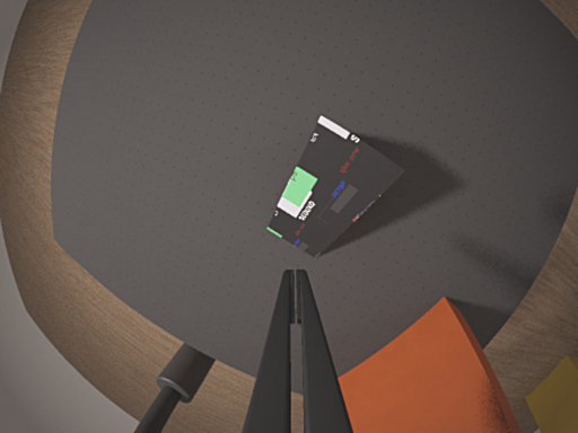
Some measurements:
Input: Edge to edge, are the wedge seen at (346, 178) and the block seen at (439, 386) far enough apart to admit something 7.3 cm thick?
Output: Yes
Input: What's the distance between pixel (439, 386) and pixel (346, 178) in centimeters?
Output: 20.4 cm
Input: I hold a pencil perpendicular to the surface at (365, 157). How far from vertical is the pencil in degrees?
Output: 36 degrees
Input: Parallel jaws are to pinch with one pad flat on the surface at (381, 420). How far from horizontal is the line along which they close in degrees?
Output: 0 degrees
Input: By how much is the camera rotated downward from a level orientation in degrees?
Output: 71 degrees
